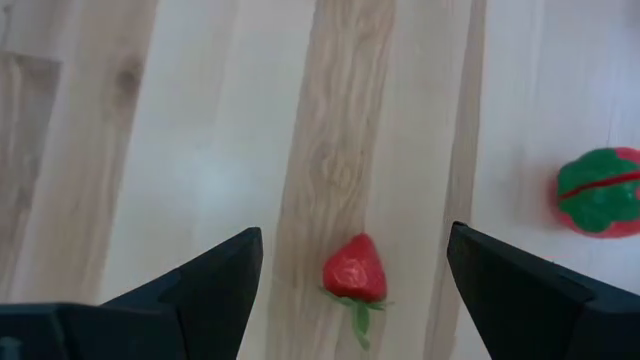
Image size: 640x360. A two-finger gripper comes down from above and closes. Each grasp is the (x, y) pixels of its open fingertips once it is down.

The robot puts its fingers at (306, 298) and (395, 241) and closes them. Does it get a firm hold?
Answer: Yes

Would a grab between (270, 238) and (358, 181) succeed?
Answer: No

